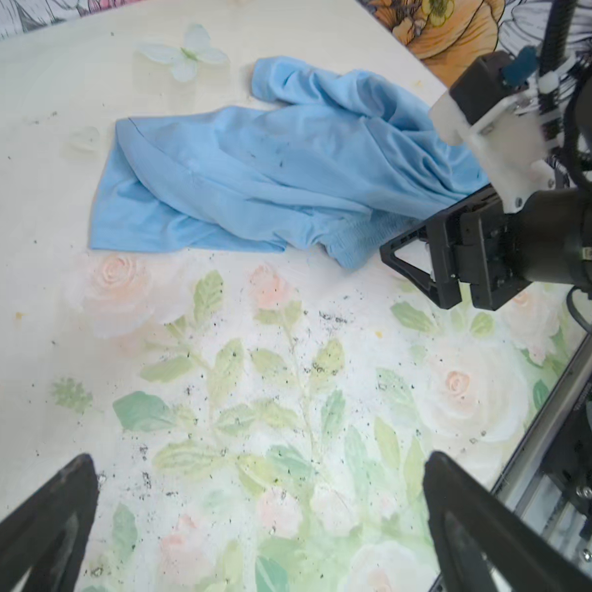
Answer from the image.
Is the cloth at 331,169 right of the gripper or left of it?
I'm going with right.
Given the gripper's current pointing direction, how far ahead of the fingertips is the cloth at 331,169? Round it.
33 centimeters forward.
